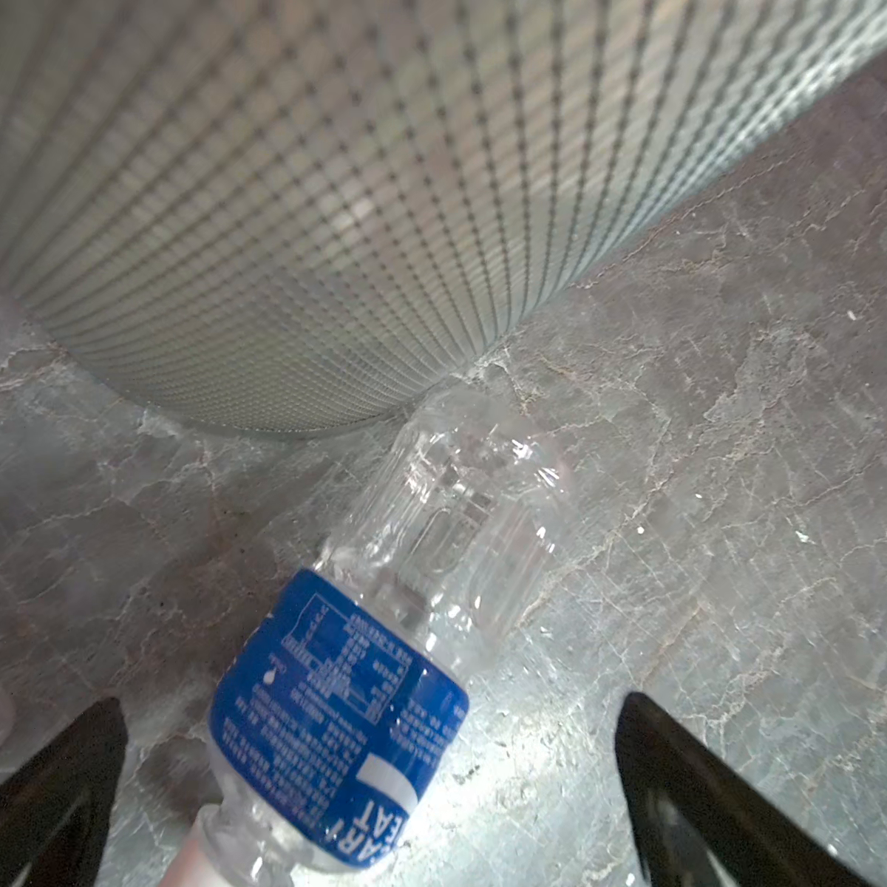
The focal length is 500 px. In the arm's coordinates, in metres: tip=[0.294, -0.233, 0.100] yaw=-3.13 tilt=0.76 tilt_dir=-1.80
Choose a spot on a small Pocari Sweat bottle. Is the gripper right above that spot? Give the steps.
Small Pocari Sweat bottle: pixel (338, 700)
Spot straight below the gripper: (338, 697)
Offset right in the picture ≈ 0.001 m
Offset up in the picture ≈ 0.000 m
Picture right, in the arm's axes = (cos(yaw), sin(yaw)) = (cos(-3.13), sin(-3.13)) = (-1.000, -0.012)
Picture up, in the arm's axes = (-sin(yaw), cos(yaw)) = (0.012, -1.000)
Move = offset right · picture right + offset up · picture up = 0.001 · (-1.000, -0.012) + 0.000 · (0.012, -1.000) = (-0.001, 0.000) m
Goal = tip + move = (0.294, -0.233) + (-0.001, 0.000) = (0.293, -0.233) m
Distance to move = √((-0.001)² + 0.000²) = 0.001 m
Lined up (within 0.02 m)? 0.001 < 0.02, so yes
